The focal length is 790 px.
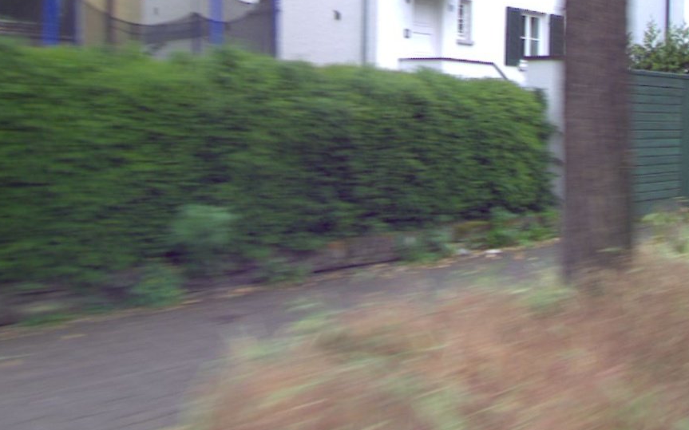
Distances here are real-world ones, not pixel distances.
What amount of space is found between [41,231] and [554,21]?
16.7 m

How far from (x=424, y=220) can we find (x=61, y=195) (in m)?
3.62

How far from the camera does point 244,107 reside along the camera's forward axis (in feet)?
19.3

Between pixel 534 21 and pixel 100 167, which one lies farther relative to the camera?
pixel 534 21

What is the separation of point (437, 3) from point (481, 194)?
9342 millimetres

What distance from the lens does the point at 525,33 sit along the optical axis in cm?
1880

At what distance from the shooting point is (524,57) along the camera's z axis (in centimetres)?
1901

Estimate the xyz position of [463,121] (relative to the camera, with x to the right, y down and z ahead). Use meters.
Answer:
(1.15, -0.88, 7.69)

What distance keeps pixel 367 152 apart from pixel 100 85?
246cm

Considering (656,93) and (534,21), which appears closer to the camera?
(656,93)

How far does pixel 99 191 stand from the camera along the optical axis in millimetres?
5146

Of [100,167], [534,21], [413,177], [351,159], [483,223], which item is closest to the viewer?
[100,167]

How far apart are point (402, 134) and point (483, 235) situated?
1493 mm

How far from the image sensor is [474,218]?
26.1 ft

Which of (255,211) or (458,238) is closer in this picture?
(255,211)

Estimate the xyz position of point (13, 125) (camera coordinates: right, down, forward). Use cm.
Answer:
(-203, -52, 476)

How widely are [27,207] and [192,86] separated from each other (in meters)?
1.45

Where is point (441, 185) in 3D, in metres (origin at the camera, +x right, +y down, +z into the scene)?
(0.92, -0.27, 7.60)

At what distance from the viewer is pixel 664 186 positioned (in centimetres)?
1064

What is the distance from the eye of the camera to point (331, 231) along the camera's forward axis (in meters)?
6.87

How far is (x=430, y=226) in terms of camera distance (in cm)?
746

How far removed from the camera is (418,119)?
7.31 meters

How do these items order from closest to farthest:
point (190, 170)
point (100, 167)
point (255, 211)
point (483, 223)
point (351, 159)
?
point (100, 167)
point (190, 170)
point (255, 211)
point (351, 159)
point (483, 223)
